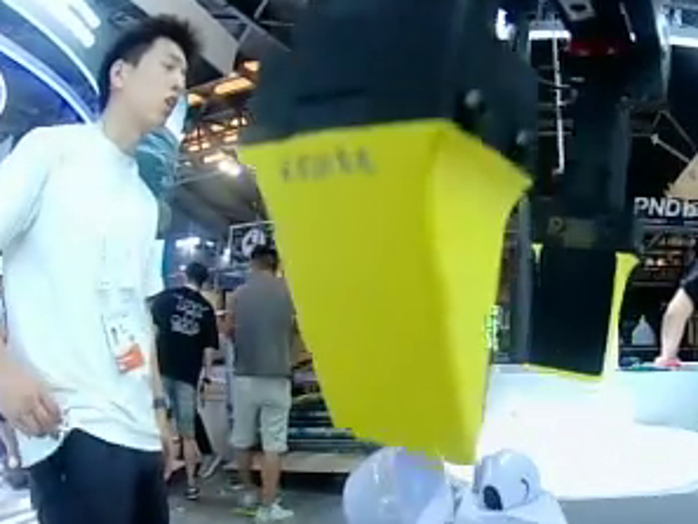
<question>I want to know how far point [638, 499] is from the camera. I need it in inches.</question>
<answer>20.0 in</answer>
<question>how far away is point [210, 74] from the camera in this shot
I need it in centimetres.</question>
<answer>377.8 cm</answer>
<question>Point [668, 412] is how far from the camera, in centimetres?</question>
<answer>115.1 cm</answer>
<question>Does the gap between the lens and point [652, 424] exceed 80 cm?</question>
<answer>yes</answer>
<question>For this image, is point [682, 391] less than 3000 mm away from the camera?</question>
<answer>yes</answer>
